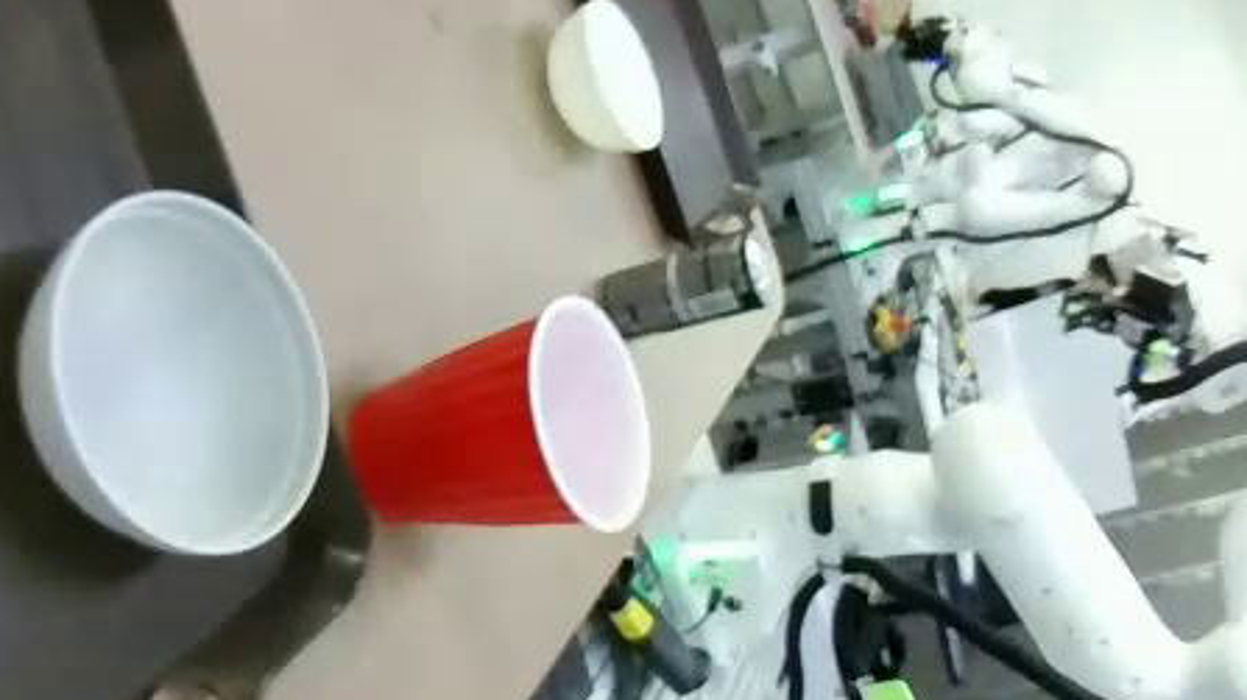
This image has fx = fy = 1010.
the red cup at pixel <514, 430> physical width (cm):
8
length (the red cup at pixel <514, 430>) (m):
0.13
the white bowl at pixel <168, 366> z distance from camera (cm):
32
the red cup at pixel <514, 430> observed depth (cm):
37
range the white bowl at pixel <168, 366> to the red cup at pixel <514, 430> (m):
0.13
